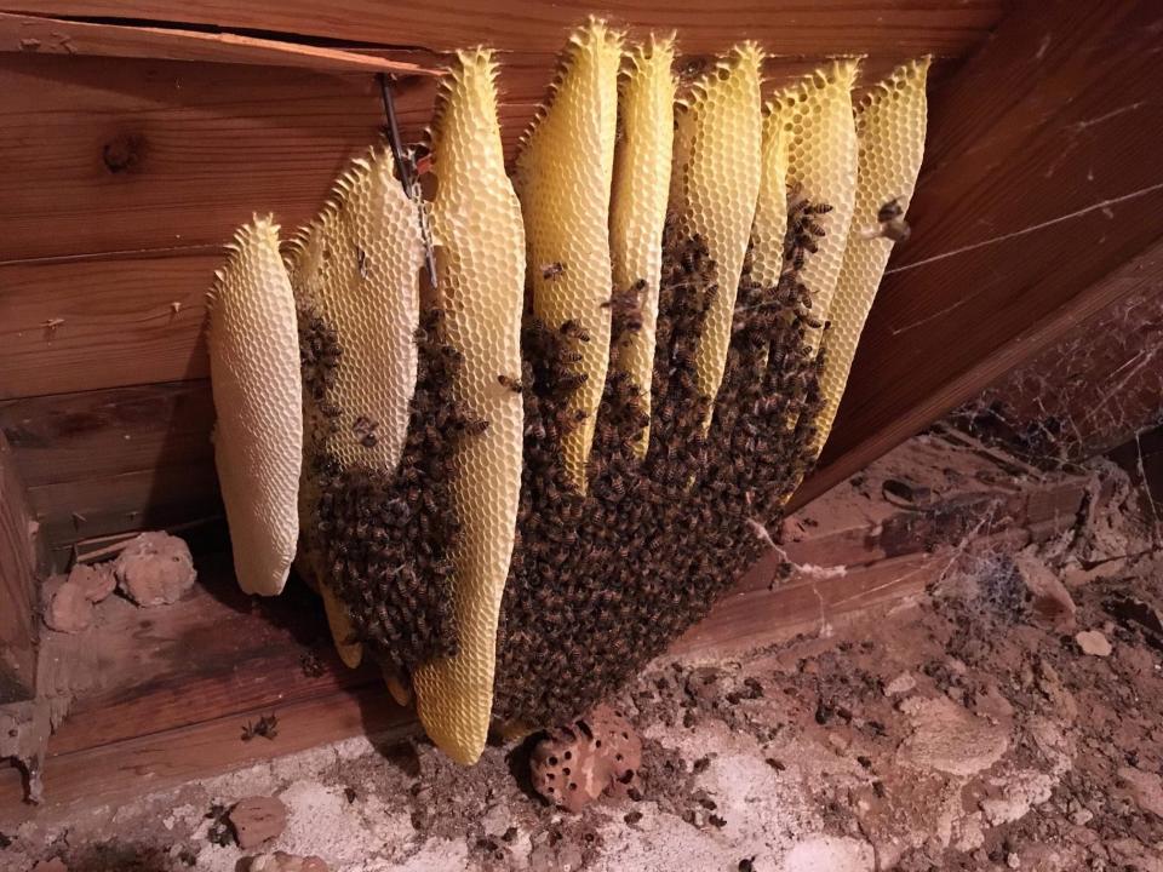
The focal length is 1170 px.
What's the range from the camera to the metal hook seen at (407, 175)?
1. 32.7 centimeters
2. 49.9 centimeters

2. 49.9 centimeters

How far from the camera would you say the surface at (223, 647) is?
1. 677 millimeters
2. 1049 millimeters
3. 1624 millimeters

1. 677 millimeters

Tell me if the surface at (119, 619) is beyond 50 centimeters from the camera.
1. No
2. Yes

2. Yes

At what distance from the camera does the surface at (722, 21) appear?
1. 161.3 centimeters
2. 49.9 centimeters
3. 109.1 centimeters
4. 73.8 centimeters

2. 49.9 centimeters

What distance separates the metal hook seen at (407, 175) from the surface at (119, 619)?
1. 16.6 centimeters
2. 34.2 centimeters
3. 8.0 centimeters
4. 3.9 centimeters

2. 34.2 centimeters

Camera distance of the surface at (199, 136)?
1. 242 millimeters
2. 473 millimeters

2. 473 millimeters

